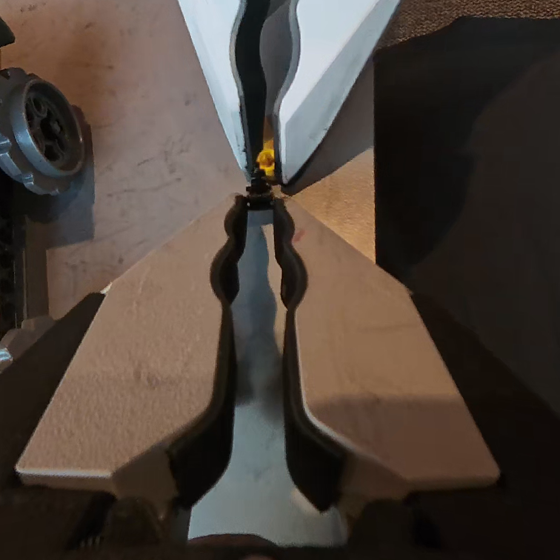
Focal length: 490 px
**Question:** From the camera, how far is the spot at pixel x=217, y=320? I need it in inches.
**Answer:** 3.5 in

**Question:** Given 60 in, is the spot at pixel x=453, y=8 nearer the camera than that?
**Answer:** yep

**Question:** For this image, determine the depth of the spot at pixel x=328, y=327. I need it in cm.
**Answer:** 8.8 cm

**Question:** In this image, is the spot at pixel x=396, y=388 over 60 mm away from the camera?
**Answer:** yep

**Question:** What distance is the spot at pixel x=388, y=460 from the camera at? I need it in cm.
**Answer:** 6.8 cm

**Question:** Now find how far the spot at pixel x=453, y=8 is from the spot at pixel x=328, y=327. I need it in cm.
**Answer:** 97.1 cm

